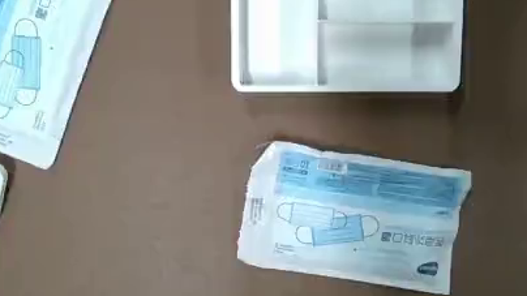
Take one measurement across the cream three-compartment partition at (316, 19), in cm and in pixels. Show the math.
Actual span ≈ 23.9 cm
Edge pixels: (231, 19), (463, 20)
Span in the image = √((463 − 231)² + (20 − 19)²) = 232 px
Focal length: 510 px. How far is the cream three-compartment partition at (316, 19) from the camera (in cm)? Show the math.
Depth = focal length × actual span / span in the image = 510 × 23.9 / 232 = 52.5 cm
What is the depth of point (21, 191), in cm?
57.3
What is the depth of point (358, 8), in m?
0.544
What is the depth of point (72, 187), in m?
0.572
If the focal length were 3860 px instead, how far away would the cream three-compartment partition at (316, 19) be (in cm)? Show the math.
Depth = focal length × actual span / span in the image = 3860 × 23.9 / 232 = 397.6 cm
